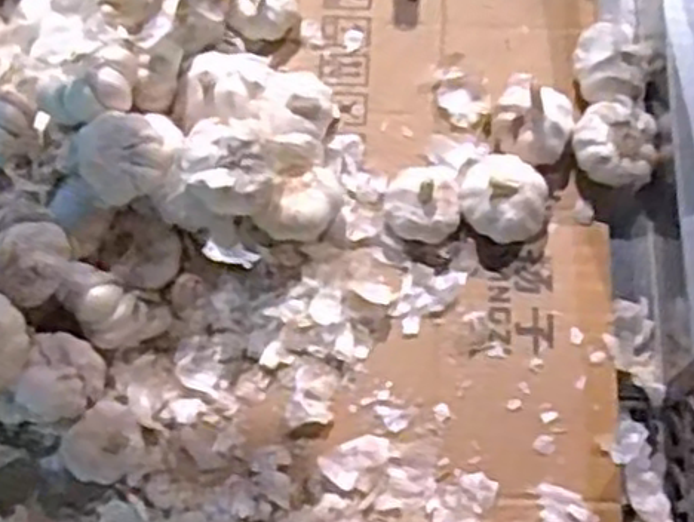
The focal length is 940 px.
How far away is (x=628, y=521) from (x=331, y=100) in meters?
0.342

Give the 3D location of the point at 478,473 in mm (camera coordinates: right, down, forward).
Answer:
(82, 133, 589)

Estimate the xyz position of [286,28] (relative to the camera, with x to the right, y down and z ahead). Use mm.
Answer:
(-43, -168, 674)

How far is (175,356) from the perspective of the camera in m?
0.614

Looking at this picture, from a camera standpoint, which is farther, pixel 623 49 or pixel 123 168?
pixel 623 49

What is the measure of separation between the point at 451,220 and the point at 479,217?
0.063 ft

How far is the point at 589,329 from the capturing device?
0.613 metres

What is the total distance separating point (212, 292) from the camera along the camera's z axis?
2.041 feet

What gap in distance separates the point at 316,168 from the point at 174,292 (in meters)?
0.125

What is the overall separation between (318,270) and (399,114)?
134 millimetres

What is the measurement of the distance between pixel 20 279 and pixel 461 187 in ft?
0.947

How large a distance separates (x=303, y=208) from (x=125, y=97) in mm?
137

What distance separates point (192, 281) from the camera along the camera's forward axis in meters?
0.622

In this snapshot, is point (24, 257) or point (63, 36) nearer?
point (24, 257)

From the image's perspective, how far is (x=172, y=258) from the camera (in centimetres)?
61.7

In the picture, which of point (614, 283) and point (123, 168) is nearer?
point (123, 168)

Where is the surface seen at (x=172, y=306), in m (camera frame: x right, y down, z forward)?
(-0.115, 0.030, 0.621)

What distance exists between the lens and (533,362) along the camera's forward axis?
609 millimetres

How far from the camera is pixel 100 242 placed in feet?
1.996

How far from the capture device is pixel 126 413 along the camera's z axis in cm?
58.8

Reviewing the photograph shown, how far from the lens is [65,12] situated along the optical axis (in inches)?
25.10
